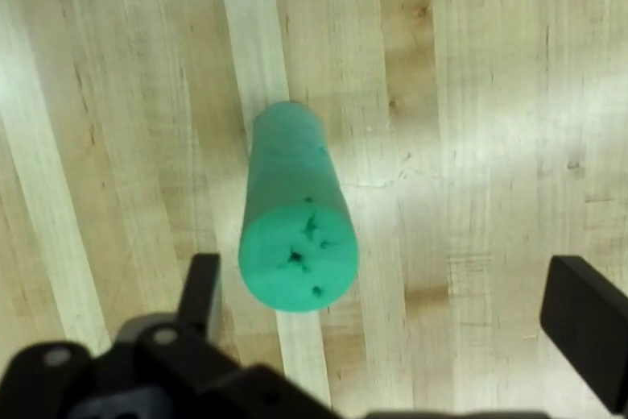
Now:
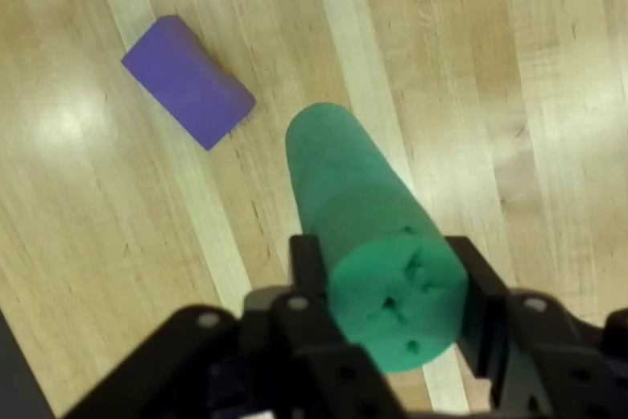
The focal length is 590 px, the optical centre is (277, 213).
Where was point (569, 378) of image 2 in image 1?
on the gripper
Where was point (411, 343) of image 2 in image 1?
moved
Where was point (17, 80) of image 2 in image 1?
out of view
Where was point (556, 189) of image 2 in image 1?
[455, 95]
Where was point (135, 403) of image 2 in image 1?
on the gripper
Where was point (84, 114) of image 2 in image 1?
out of view
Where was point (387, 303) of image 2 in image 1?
moved
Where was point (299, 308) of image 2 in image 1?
on the gripper
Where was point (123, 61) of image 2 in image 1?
out of view
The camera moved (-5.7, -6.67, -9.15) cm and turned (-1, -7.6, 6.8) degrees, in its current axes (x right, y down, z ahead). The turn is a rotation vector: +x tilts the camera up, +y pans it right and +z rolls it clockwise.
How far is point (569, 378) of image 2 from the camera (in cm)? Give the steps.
In image 1: it moves with the camera, so can't triangulate
Estimated depth ~ 9.5 cm
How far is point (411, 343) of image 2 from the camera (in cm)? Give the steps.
In image 1: it moved, so can't triangulate
Estimated depth ~ 15.1 cm
